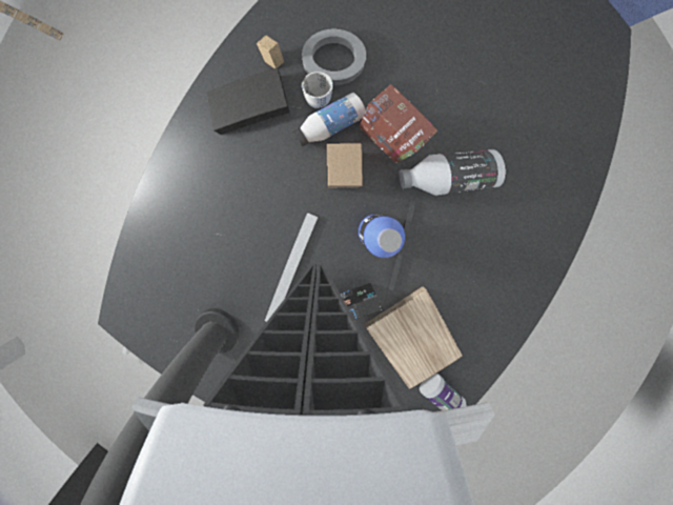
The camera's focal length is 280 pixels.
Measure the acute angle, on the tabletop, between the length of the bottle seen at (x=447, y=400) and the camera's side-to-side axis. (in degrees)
about 46 deg
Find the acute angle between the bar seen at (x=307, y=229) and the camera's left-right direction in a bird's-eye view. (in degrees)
about 67 deg
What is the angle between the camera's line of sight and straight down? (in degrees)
about 10 deg
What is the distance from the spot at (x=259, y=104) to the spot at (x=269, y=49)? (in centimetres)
about 9.4 cm
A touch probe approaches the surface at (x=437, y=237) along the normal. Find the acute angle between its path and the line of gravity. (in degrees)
about 0 deg
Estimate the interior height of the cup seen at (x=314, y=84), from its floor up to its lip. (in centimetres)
about 5.6 cm
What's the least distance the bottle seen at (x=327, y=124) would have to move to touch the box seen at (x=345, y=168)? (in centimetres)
about 1.8 cm
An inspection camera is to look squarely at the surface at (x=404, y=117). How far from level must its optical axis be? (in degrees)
about 90 deg
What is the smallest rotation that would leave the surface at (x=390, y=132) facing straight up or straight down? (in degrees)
about 89 deg
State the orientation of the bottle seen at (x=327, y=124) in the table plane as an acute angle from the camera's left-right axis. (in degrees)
about 31 deg
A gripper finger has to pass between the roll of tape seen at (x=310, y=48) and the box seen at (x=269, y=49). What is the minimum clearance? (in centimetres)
about 3.4 cm
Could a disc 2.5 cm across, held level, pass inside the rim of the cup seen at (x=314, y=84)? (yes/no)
yes
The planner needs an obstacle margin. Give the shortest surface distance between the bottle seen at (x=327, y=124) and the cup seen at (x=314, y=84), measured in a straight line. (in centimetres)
about 0.8 cm
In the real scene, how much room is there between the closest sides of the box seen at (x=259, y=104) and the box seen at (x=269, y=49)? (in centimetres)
about 1.7 cm
